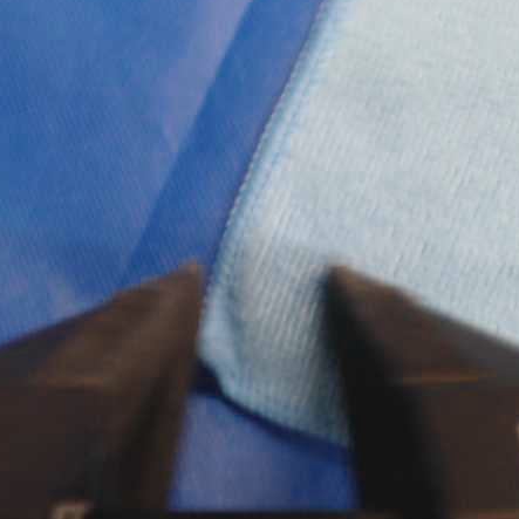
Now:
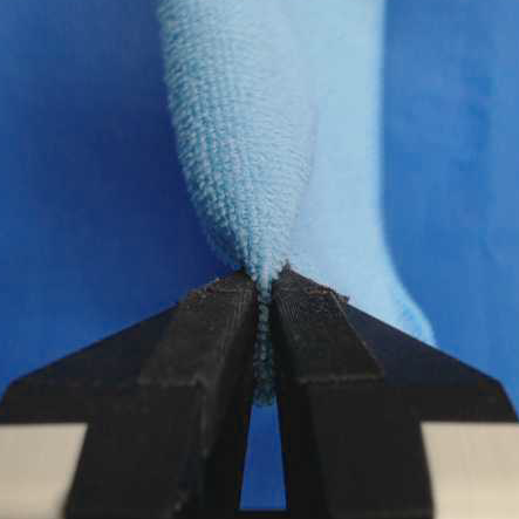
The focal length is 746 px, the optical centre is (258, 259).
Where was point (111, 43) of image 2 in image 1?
out of view
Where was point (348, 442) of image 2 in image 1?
on the gripper
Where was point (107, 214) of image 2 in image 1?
out of view
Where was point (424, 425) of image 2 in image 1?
on the gripper
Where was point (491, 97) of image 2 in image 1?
out of view
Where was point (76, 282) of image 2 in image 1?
out of view
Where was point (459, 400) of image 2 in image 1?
on the gripper
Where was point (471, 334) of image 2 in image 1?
out of view
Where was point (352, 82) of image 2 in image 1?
out of view
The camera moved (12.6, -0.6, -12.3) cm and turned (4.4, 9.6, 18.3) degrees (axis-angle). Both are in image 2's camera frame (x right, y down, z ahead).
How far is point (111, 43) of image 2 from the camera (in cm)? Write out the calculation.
Match in image 1: out of view, so can't triangulate
Depth ≈ 28.7 cm
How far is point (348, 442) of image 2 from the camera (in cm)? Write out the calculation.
Match in image 1: it moves with the camera, so can't triangulate
Depth ≈ 8.2 cm
